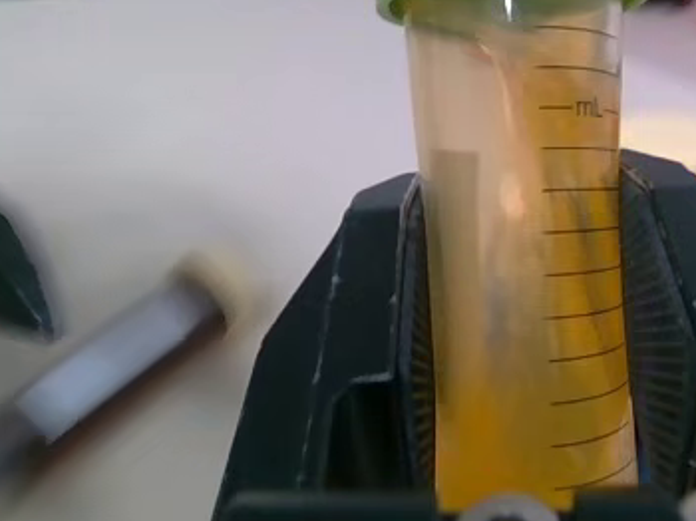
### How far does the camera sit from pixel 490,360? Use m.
0.093

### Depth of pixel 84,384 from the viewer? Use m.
0.260

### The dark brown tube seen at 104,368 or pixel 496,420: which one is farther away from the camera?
dark brown tube seen at 104,368

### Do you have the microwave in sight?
nope

